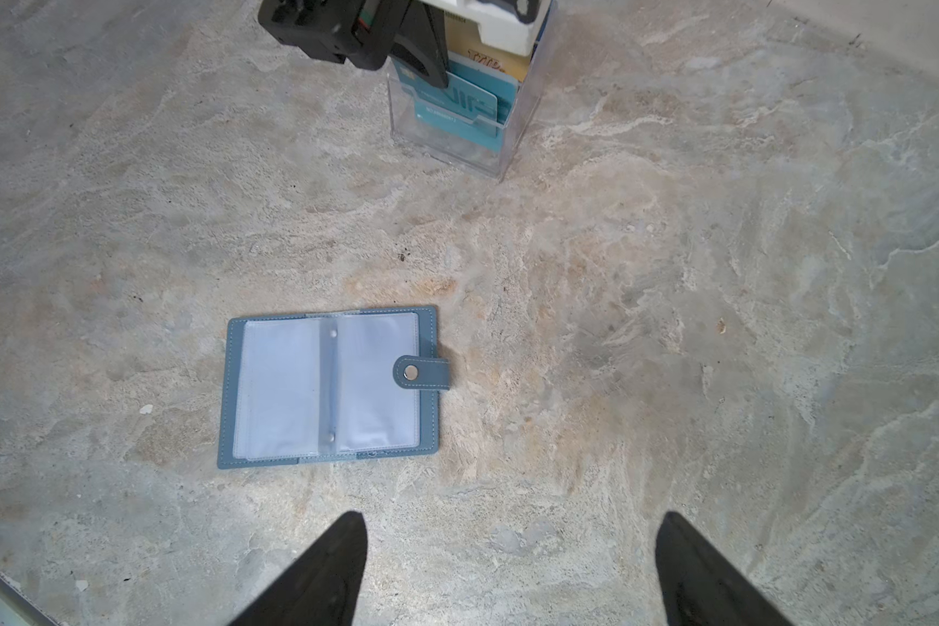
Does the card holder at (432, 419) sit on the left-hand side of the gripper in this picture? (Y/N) Y
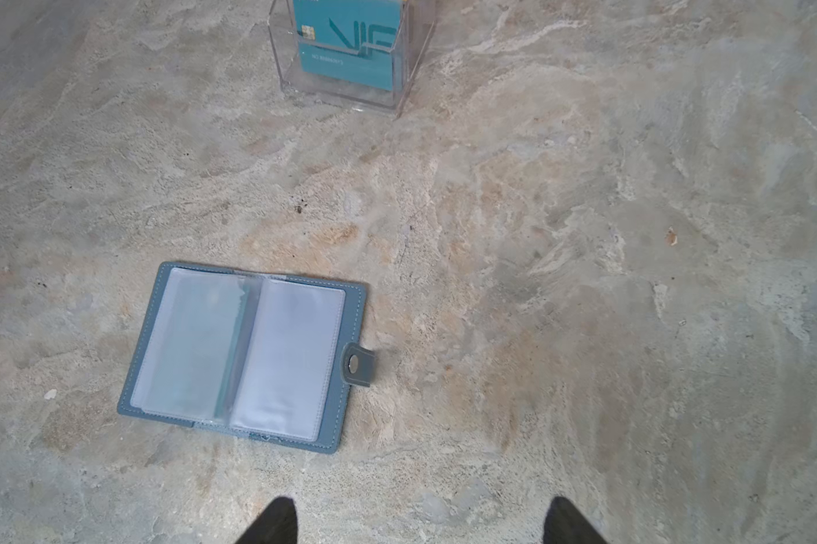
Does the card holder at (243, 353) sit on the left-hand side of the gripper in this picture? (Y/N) Y
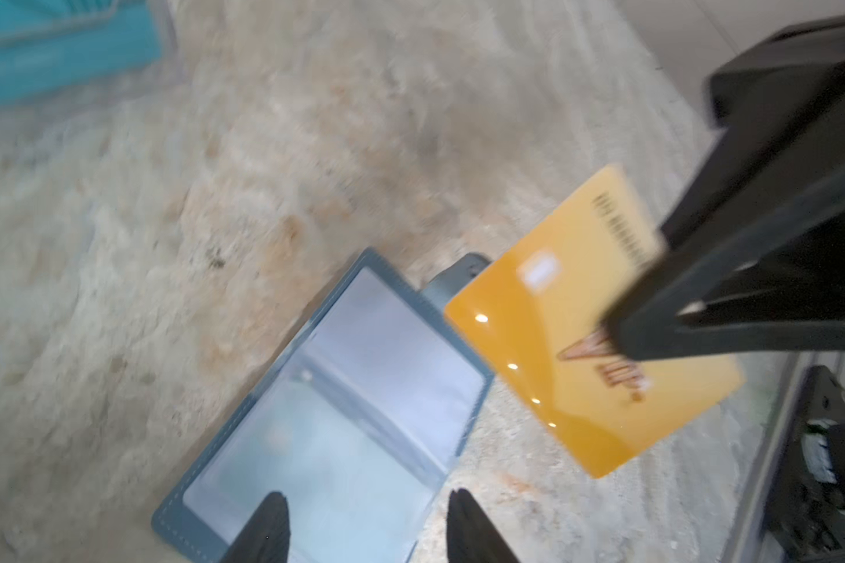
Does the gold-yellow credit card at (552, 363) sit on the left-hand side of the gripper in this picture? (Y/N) N
